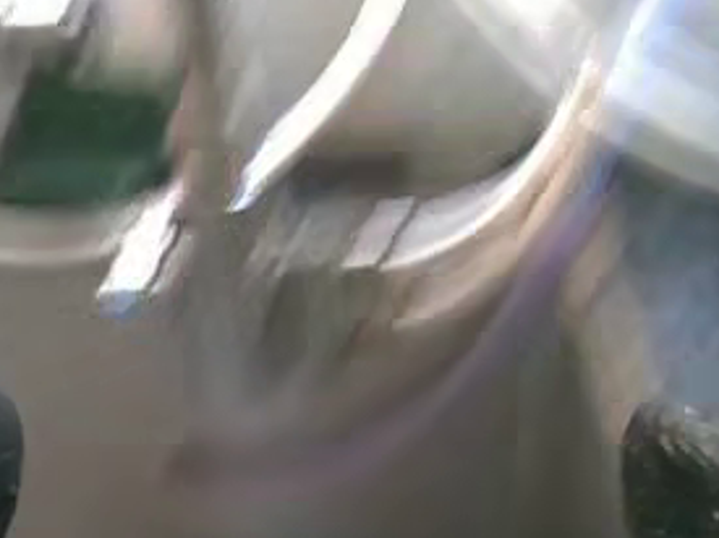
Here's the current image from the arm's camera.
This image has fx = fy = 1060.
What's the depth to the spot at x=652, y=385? ~24.7 centimetres
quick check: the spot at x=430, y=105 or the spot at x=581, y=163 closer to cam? the spot at x=581, y=163
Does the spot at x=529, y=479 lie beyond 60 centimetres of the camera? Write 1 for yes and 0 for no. 0
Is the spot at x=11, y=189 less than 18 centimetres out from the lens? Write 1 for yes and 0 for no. 0
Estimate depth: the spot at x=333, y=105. ~39.4 centimetres
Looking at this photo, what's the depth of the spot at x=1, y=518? ~8.5 centimetres
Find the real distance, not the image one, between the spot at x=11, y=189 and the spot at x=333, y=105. ~12.1 centimetres
